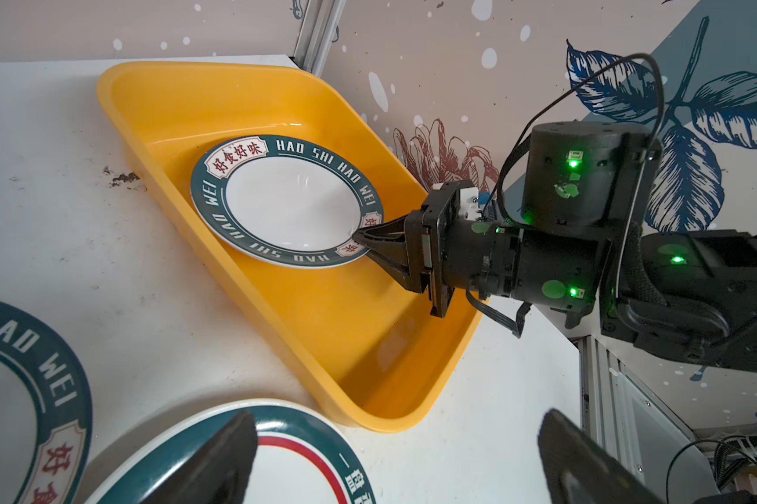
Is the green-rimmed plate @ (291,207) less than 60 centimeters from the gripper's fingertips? yes
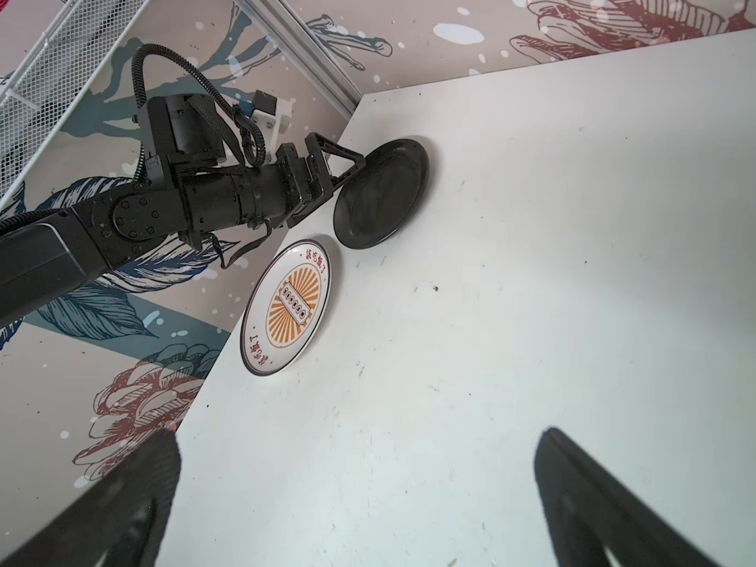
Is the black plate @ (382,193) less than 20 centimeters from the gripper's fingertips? no
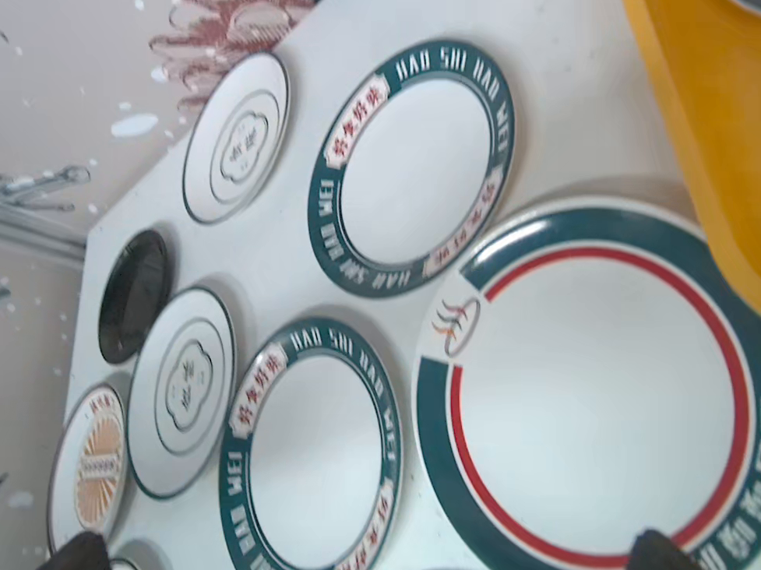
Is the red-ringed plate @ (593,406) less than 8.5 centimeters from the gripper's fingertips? no
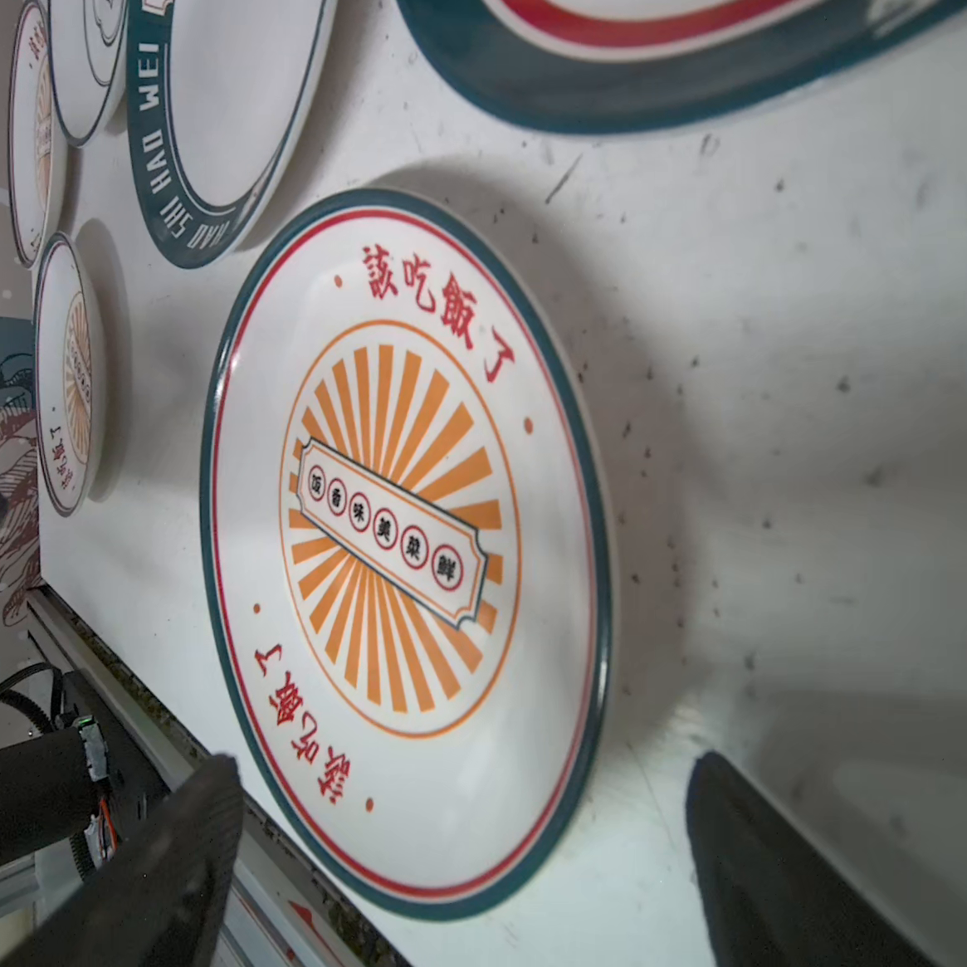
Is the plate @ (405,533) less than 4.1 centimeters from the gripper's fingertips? no
